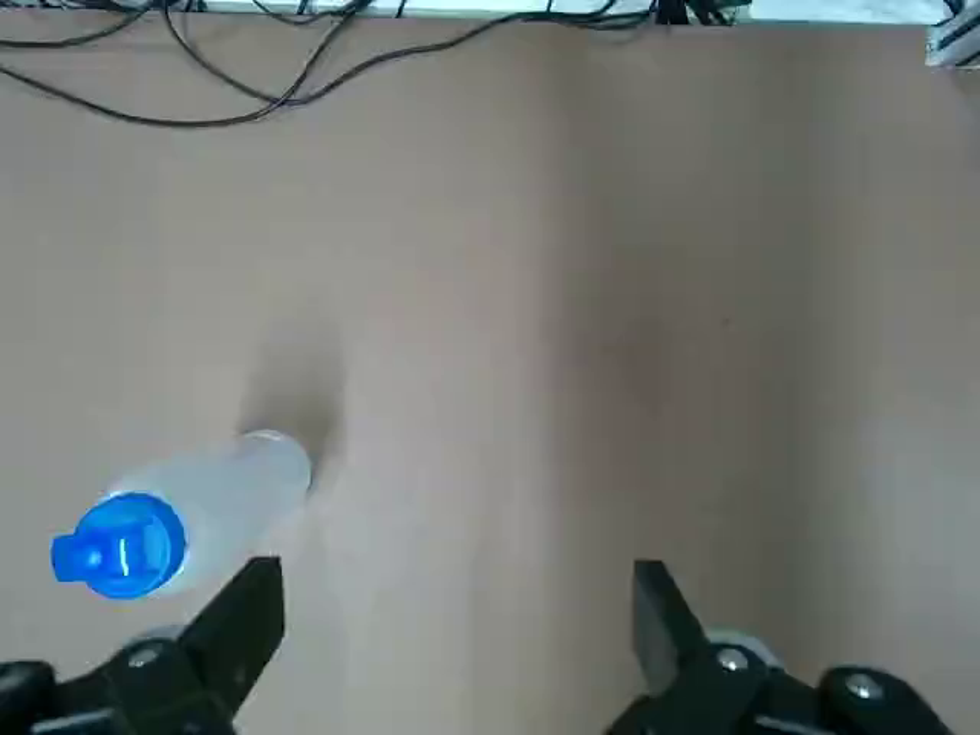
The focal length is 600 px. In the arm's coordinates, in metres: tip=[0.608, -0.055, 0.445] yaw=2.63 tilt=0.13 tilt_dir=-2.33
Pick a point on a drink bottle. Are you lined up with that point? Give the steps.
Drink bottle: at (186, 513)
Where the gripper would land: (477, 427)
Error right in the image ~ -0.184 m
Error up in the image ~ -0.036 m
Image right, in the arm's axes = (cos(yaw), sin(yaw)) = (cos(2.63), sin(2.63)) = (-0.872, 0.490)
Image up, in the arm's axes = (-sin(yaw), cos(yaw)) = (-0.490, -0.872)
Move = error right * image right + error up * image up = -0.184 * (-0.872, 0.490) + (-0.036) * (-0.490, -0.872) = (0.178, -0.059) m
New position = tip + move = (0.608, -0.055) + (0.178, -0.059) = (0.786, -0.114) m
Distance to move = sqrt(0.178**2 + (-0.059)**2) = 0.188 m
Lined up (within 0.02 m)? 0.188 >= 0.02, so no
